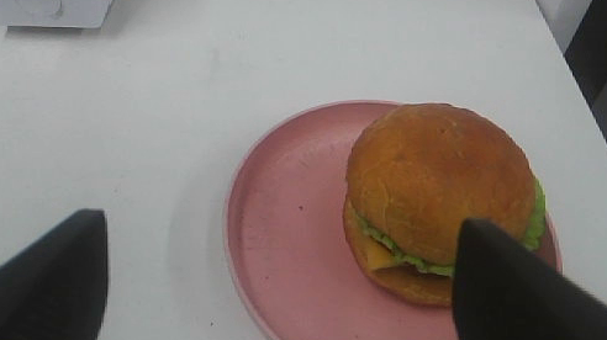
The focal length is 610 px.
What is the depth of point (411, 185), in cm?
30.6
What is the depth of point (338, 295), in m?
0.37
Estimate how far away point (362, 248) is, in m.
0.35
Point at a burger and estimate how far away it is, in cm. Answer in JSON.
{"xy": [439, 181], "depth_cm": 30.0}
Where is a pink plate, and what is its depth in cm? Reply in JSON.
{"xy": [289, 244], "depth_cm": 38.7}
